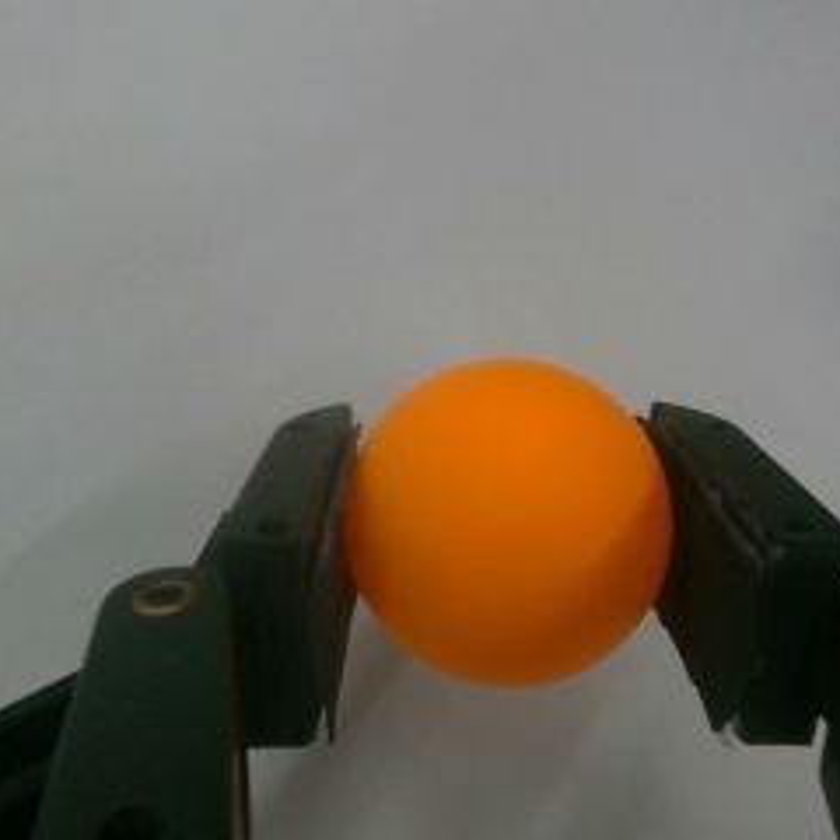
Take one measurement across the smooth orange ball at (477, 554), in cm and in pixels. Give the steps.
Real size: about 3.2 cm
Endpoints: (395, 637), (620, 411)
Apparent size = sqrt((620 - 395)^2 + (637 - 411)^2) = 319 px
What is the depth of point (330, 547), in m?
0.078
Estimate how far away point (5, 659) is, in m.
0.116
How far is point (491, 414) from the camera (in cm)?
7.1
